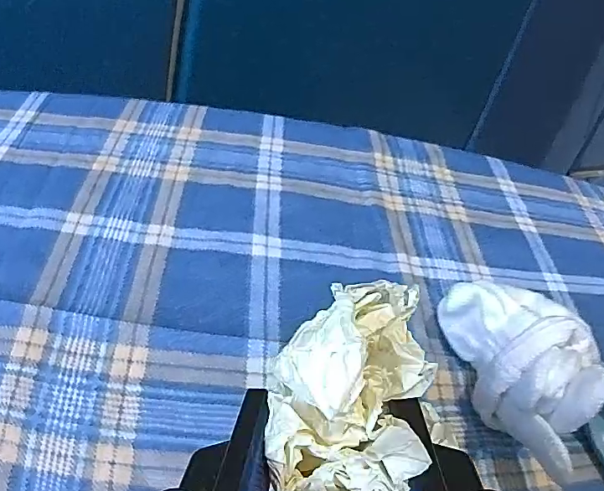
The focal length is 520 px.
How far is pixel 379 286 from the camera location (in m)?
0.123

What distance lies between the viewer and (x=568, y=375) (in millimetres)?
135

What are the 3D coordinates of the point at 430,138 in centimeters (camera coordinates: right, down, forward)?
(18.2, -15.4, 71.4)

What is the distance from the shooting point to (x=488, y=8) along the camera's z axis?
1.916ft

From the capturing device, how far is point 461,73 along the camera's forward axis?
646 mm

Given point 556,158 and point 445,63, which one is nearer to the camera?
point 445,63

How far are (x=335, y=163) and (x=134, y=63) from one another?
10.38 inches

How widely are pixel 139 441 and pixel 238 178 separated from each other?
146 mm

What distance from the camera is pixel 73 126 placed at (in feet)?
0.878

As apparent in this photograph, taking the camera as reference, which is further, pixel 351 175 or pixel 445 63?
pixel 445 63

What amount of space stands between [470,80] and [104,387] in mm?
648

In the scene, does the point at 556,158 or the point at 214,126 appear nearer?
the point at 214,126

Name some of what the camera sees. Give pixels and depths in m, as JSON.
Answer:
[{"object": "crumpled cream paper wad", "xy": [348, 411], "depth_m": 0.094}, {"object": "blue plaid tablecloth", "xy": [12, 285], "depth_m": 0.180}]

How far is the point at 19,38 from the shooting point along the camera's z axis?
368 mm

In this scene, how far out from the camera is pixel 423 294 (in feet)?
0.730

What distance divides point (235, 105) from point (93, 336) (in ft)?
1.306

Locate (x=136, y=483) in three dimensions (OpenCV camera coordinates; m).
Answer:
(-0.050, 0.070, 0.137)

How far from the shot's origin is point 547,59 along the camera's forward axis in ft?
2.307
